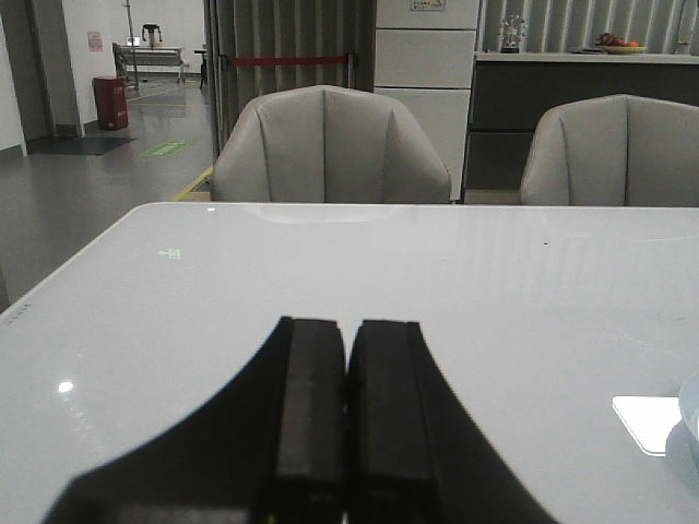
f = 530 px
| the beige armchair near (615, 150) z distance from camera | 108.5 cm |
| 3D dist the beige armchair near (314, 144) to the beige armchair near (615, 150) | 62.0 cm |
